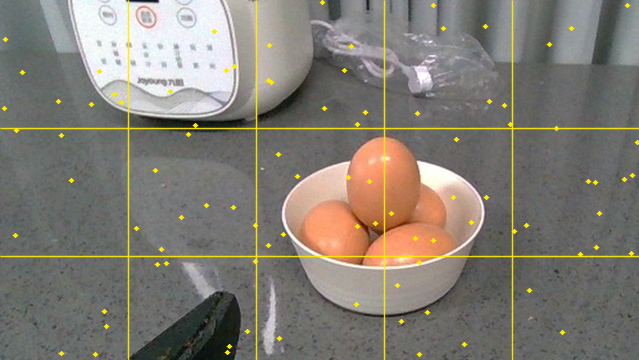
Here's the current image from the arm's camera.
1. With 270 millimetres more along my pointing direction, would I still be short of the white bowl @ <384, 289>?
no
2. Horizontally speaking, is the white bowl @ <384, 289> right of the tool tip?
no
